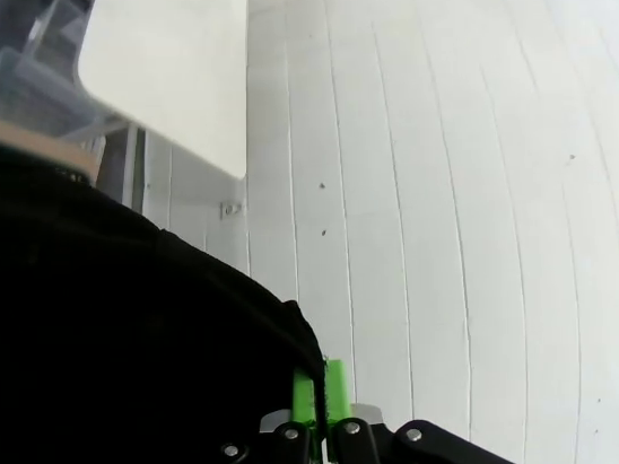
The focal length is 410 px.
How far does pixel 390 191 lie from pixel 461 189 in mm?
164

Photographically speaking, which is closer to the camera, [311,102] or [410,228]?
[410,228]

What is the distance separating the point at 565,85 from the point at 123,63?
36.25 inches

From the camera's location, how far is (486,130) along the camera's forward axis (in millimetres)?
838

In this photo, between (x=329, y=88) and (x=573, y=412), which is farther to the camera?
(x=329, y=88)

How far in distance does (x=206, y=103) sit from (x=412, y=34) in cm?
56.4

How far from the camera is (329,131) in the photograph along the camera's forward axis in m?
1.027

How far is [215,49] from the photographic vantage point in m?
0.945

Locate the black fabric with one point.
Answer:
(116,360)

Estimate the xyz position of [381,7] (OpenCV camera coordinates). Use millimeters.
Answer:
(205, -642, 1035)

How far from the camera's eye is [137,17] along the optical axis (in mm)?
655

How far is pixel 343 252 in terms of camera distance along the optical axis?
3.104 ft

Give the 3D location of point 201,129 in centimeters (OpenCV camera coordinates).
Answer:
(-24.1, -23.0, 87.6)

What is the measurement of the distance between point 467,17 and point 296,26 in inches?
20.43

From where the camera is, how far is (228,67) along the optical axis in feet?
3.296

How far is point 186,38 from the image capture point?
823 mm

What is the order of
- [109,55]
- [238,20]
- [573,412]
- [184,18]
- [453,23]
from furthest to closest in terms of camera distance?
[238,20], [453,23], [184,18], [573,412], [109,55]

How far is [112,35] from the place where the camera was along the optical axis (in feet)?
1.957
